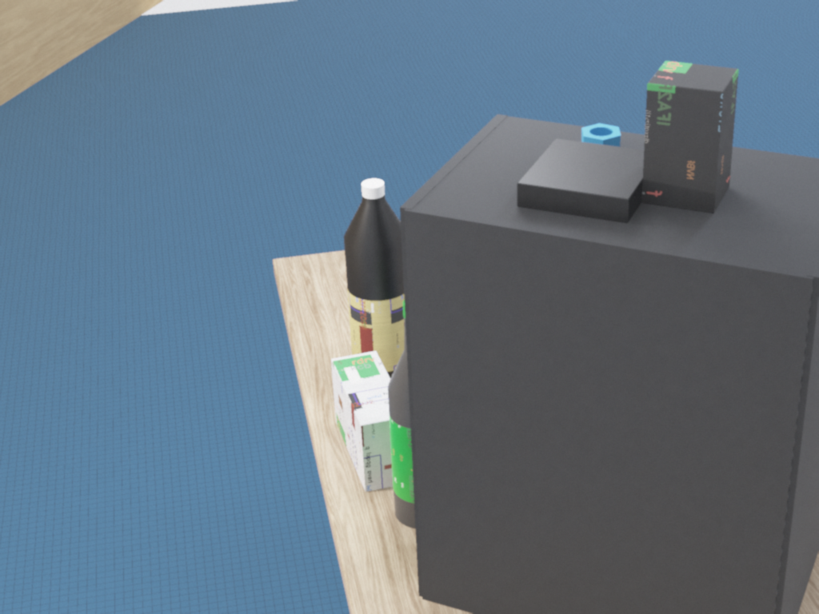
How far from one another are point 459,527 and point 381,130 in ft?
11.881

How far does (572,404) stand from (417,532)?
0.933 ft

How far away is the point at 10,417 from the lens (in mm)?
3537

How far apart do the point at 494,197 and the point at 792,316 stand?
31.6cm

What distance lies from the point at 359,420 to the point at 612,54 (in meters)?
4.144

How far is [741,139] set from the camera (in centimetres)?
486.1

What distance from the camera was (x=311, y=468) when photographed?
330.0 centimetres

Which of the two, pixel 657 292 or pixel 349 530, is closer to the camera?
pixel 657 292

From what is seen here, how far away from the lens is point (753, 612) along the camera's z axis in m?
1.428

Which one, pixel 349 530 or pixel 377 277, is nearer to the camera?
pixel 349 530

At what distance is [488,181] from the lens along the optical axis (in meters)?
1.428

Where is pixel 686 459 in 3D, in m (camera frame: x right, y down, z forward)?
(0.270, 0.149, 1.374)

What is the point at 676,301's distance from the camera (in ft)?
4.253

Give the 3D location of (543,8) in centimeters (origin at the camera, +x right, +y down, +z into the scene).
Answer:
(58.9, -131.3, 619.1)

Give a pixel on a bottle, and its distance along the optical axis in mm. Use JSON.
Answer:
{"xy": [375, 277], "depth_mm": 1905}

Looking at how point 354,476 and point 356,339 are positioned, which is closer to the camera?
point 354,476

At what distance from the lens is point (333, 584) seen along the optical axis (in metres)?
2.943

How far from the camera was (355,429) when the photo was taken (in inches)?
70.79
